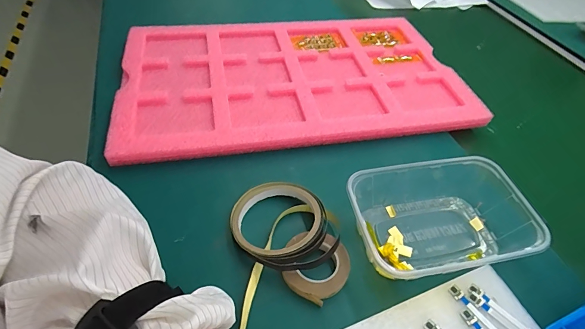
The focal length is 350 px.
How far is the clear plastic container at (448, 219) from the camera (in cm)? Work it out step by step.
Opposite edges: (359, 233), (529, 202)
Real size ~ 17.3 cm
Size in the image = sqrt((529 - 359)**2 + (233 - 202)**2) = 173 px
Distance = focal length * real size / size in the image = 350 * 17.3 / 173 = 35.0 cm
